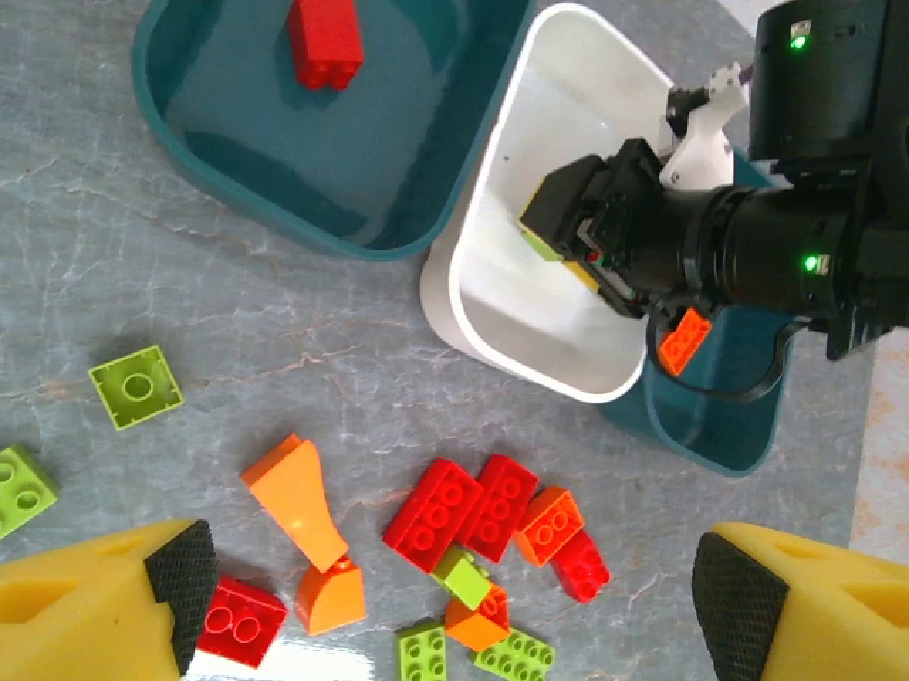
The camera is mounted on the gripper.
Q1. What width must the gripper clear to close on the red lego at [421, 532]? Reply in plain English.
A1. Measured across, the red lego at [421, 532] comes to 3.7 cm.

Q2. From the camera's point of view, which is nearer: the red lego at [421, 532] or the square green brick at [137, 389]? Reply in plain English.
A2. Weighing the red lego at [421, 532] against the square green brick at [137, 389] for camera distance, the nearer is the square green brick.

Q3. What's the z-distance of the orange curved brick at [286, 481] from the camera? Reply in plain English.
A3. In this image, the depth of the orange curved brick at [286, 481] is roughly 29.0 cm.

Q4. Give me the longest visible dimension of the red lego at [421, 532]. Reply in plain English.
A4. Measured end to end, the red lego at [421, 532] is approximately 6.3 cm.

